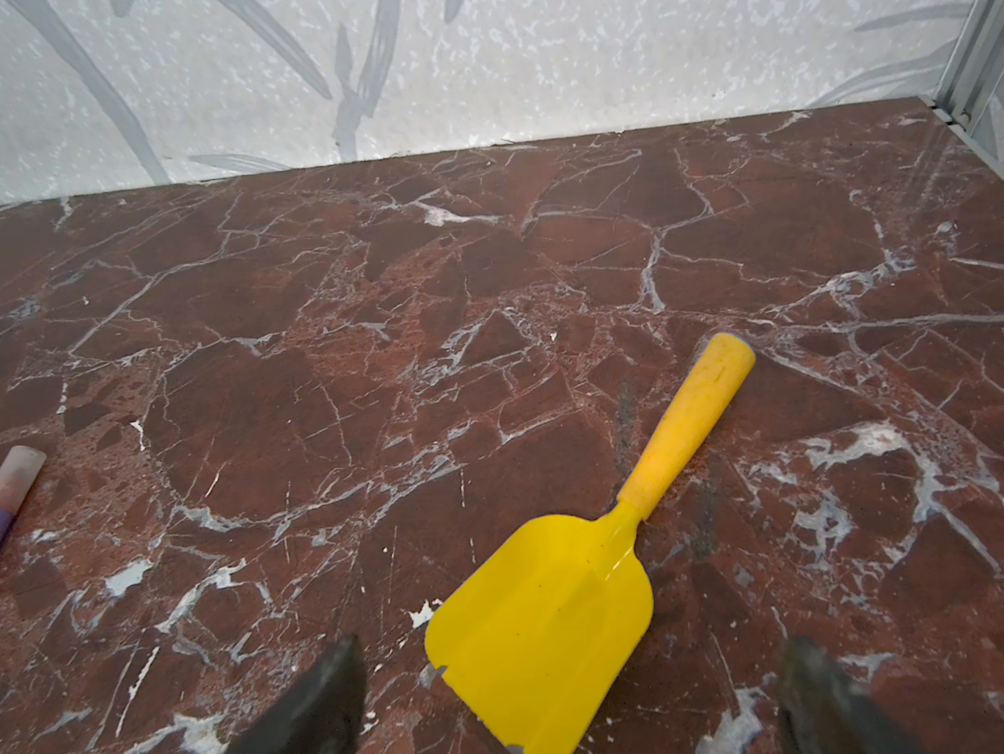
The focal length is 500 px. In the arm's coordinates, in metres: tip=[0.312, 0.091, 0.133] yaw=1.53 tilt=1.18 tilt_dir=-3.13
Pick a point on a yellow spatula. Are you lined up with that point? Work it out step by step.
Yellow spatula: pixel (687, 426)
Going straight down, the gripper lands at: (600, 745)
Error right in the picture ≈ 0.050 m
Error up in the picture ≈ 0.116 m
Picture right, in the arm's axes = (cos(yaw), sin(yaw)) = (cos(1.53), sin(1.53)) = (0.041, 0.999)
Picture up, in the arm's axes = (-sin(yaw), cos(yaw)) = (-0.999, 0.041)
Move = error right × picture right + error up × picture up = 0.050 × (0.041, 0.999) + 0.116 × (-0.999, 0.041) = (-0.114, 0.055) m
Target = tip + move = (0.312, 0.091) + (-0.114, 0.055) = (0.198, 0.146) m
Length of the move = √((-0.114)² + 0.055²) = 0.127 m
Lined up (within 0.02 m)? 0.127 ≥ 0.02, so no
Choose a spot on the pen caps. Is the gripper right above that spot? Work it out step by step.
Pen caps: pixel (21, 474)
Going straight down, the gripper lands at: (600, 745)
Error right in the picture ≈ -0.322 m
Error up in the picture ≈ 0.124 m
Picture right, in the arm's axes = (cos(yaw), sin(yaw)) = (cos(1.53), sin(1.53)) = (0.041, 0.999)
Picture up, in the arm's axes = (-sin(yaw), cos(yaw)) = (-0.999, 0.041)
Move = error right × picture right + error up × picture up = -0.322 × (0.041, 0.999) + 0.124 × (-0.999, 0.041) = (-0.137, -0.317) m
Target = tip + move = (0.312, 0.091) + (-0.137, -0.317) = (0.175, -0.226) m
Length of the move = √((-0.137)² + (-0.317)²) = 0.345 m
Lined up (within 0.02 m)? 0.345 ≥ 0.02, so no
